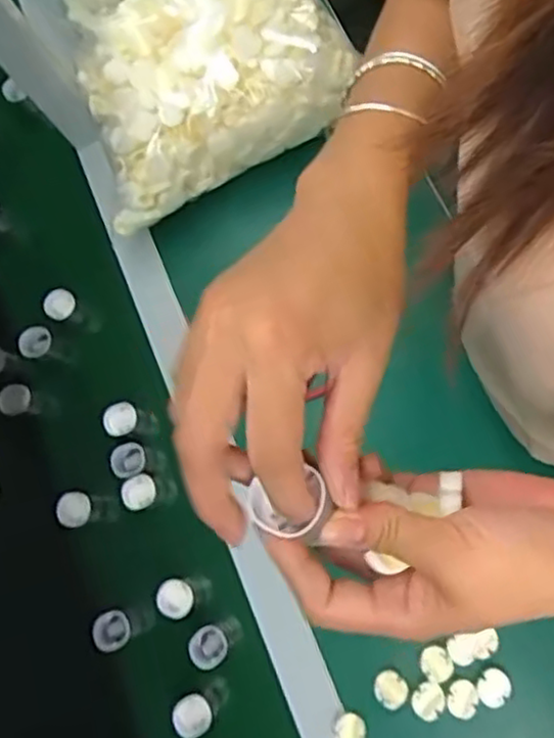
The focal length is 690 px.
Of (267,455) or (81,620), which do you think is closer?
(267,455)

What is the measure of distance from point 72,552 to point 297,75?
507 millimetres

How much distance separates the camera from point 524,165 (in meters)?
0.207

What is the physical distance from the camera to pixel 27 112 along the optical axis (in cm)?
85.2

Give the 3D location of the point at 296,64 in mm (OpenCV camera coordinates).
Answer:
(18, -292, 636)

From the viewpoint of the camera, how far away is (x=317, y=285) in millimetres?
246

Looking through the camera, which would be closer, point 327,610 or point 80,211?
point 327,610

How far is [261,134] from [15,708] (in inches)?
22.10

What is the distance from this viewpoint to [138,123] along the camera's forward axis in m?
0.647

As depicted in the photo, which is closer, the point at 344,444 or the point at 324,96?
the point at 344,444

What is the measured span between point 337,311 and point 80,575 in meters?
0.562

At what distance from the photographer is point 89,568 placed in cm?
72.7

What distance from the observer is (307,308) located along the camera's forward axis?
0.789 feet

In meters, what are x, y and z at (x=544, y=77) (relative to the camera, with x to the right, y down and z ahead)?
(0.077, -0.084, 0.184)

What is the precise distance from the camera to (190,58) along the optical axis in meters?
0.636

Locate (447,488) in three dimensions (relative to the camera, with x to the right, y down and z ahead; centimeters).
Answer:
(7.2, 4.9, 29.4)

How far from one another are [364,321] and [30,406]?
0.547 m

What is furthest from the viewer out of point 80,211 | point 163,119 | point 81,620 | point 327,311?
point 80,211

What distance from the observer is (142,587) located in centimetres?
72.7

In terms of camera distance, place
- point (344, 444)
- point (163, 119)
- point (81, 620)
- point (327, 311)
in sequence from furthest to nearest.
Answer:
point (81, 620)
point (163, 119)
point (344, 444)
point (327, 311)

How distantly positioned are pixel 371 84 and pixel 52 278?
55.9cm

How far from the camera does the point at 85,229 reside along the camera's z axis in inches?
33.61

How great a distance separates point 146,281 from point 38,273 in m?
0.155
